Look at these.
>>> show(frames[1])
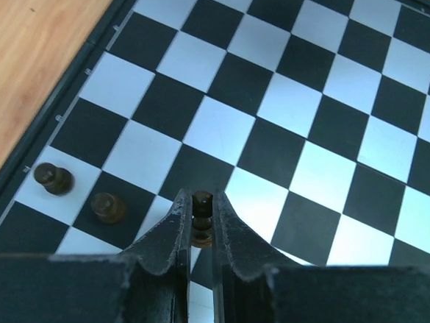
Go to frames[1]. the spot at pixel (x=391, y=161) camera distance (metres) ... 0.210
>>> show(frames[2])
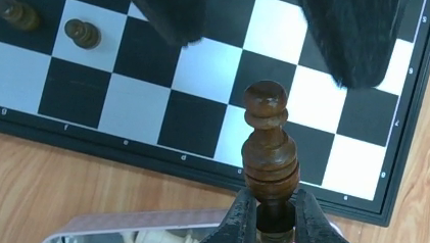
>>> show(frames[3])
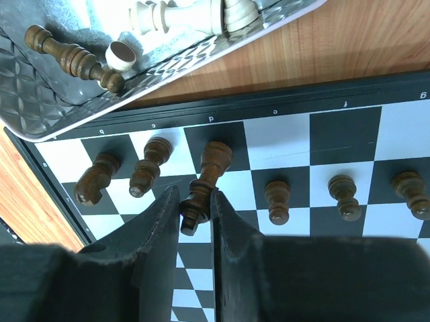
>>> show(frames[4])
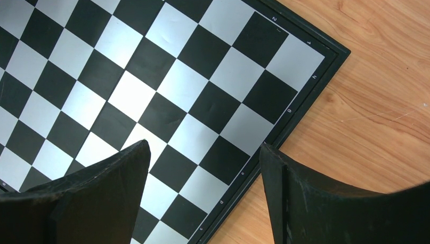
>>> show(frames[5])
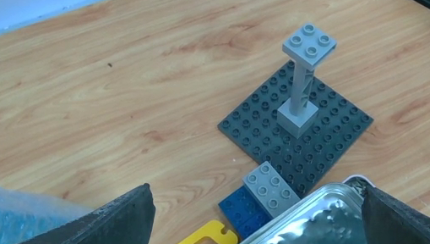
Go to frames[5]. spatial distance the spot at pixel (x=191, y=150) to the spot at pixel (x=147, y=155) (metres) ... 0.050
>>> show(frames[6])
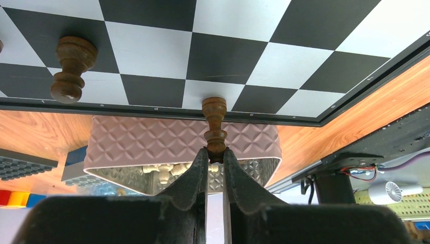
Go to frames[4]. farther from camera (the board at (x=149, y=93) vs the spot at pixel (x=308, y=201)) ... board at (x=149, y=93)
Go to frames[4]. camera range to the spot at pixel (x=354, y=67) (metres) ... 0.210
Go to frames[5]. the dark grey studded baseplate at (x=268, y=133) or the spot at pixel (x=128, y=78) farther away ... spot at pixel (x=128, y=78)
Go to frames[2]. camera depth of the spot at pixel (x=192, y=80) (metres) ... 0.277
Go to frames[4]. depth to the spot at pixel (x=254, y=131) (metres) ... 0.207
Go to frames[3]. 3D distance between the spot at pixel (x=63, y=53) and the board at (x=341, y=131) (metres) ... 0.154
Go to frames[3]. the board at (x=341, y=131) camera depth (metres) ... 0.160
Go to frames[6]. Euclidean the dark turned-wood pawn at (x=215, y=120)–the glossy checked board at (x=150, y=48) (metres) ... 0.058
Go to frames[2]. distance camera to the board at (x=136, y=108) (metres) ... 0.278
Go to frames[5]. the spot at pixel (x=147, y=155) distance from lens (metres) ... 0.425
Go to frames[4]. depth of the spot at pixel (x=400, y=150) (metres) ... 0.215
